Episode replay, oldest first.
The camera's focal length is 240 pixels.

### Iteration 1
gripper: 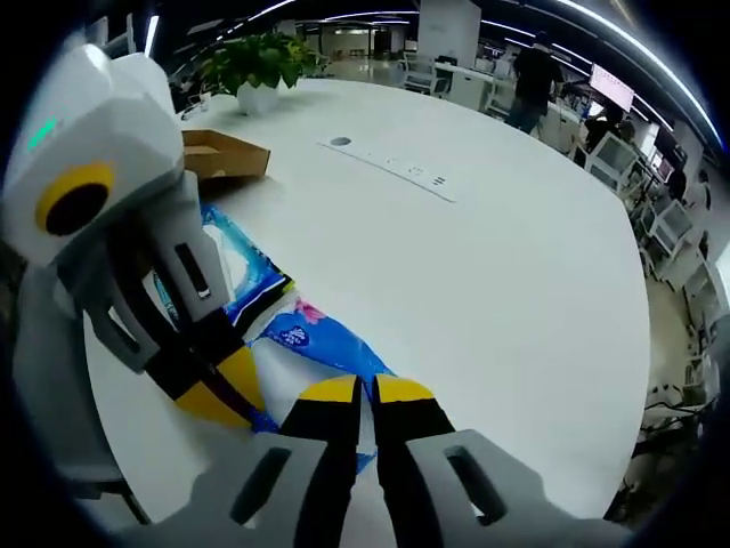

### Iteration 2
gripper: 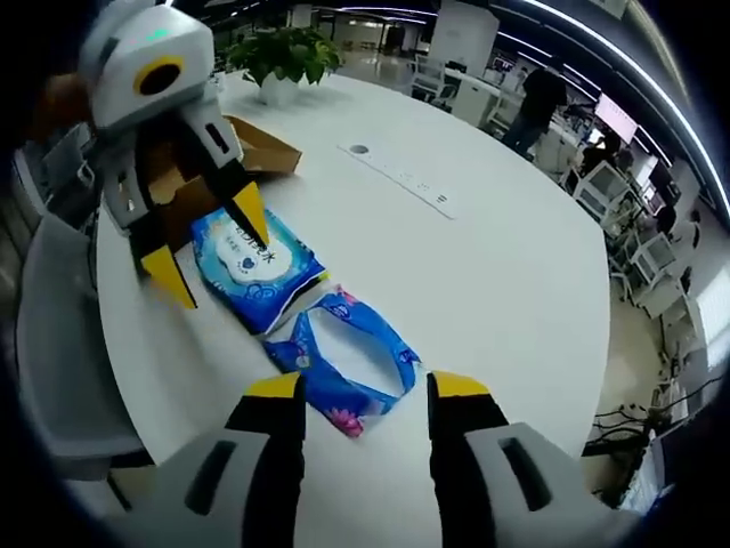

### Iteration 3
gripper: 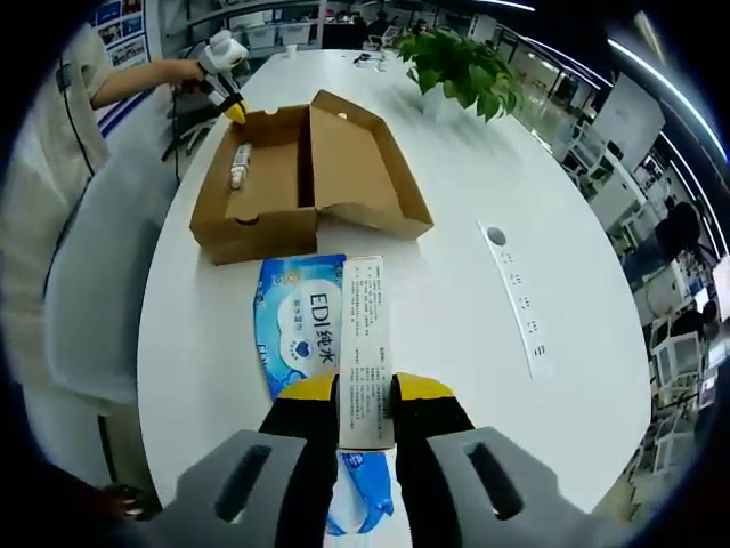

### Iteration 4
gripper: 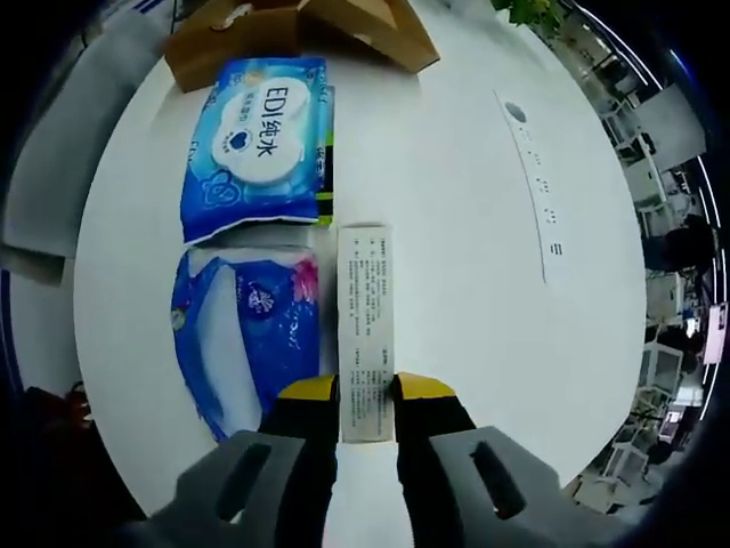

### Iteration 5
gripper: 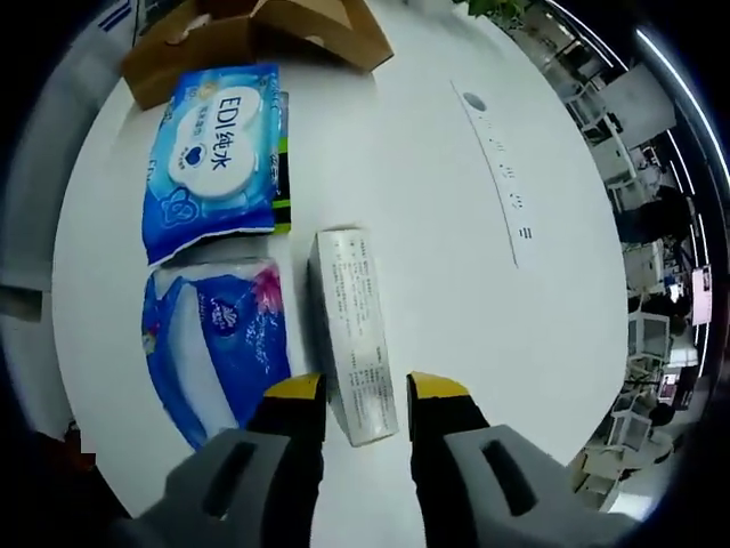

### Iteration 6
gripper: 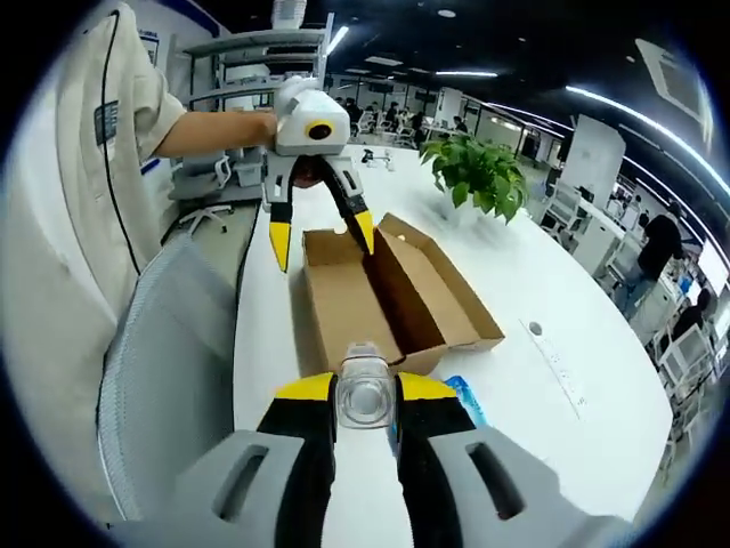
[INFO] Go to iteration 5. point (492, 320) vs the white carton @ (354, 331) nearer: the white carton @ (354, 331)
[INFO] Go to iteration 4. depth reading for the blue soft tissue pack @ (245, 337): 11 cm
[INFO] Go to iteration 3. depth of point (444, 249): 35 cm
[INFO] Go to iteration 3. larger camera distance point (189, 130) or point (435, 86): point (189, 130)
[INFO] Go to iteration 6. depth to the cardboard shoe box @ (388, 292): 44 cm
